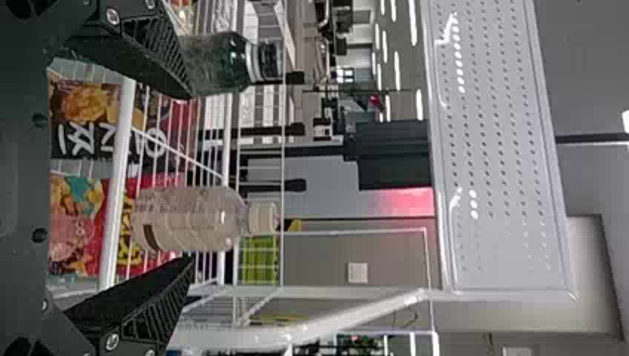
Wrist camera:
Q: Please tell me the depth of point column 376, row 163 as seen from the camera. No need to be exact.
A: 1.49 m, roughly.
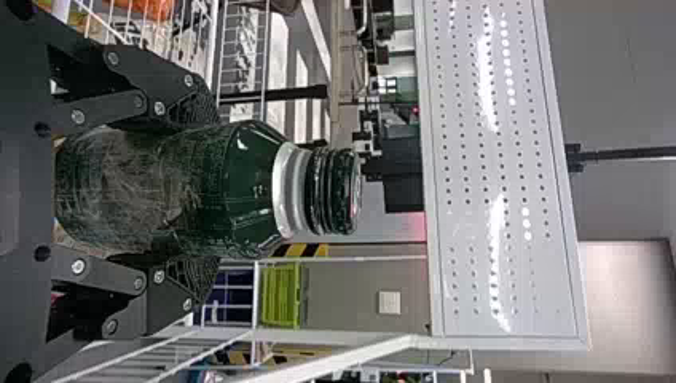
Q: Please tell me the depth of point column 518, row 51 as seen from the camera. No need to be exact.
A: 0.51 m, roughly.
